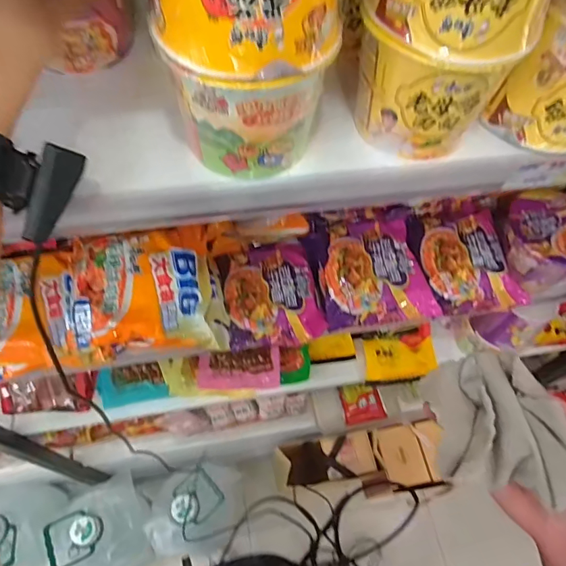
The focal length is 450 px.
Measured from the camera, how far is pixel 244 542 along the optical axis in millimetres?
1351

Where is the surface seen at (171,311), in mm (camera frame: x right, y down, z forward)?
(-129, 33, 525)

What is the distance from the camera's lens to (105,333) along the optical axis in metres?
0.525

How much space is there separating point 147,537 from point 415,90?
1152mm

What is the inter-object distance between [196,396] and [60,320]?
0.372 meters

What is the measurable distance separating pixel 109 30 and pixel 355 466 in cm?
117.5

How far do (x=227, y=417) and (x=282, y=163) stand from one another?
849 millimetres

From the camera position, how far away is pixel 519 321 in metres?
0.794

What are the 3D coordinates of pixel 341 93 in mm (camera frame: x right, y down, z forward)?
(59, -193, 459)

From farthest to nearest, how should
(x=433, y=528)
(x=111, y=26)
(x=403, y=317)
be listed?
(x=433, y=528)
(x=403, y=317)
(x=111, y=26)

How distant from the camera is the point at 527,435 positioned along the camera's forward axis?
0.381 meters

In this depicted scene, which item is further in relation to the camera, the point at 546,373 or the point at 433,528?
the point at 433,528

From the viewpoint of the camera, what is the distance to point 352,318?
0.604 m

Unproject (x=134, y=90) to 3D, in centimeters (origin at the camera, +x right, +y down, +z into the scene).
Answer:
(-14.1, -18.3, 42.8)

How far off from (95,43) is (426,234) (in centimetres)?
47.2

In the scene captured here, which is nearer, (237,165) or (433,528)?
(237,165)

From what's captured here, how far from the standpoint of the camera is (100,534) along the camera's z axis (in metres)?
1.063

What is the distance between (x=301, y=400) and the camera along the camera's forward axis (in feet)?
3.673

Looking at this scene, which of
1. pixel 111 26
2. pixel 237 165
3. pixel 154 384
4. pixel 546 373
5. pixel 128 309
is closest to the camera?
pixel 237 165

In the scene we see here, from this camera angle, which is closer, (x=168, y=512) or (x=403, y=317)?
(x=403, y=317)

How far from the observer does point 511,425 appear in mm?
393

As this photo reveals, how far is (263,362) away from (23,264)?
47.1 cm

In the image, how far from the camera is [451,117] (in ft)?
1.191
